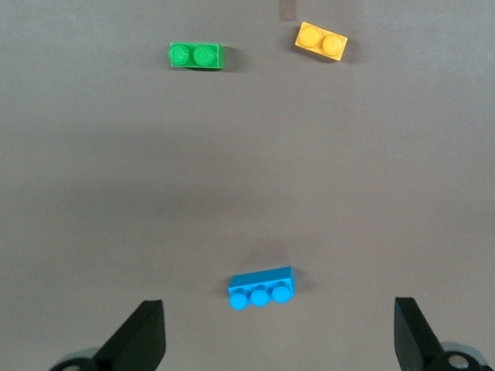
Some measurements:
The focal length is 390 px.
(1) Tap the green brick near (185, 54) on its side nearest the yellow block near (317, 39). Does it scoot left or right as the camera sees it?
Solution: left
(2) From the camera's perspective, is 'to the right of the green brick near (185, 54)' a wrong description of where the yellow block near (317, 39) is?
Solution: no
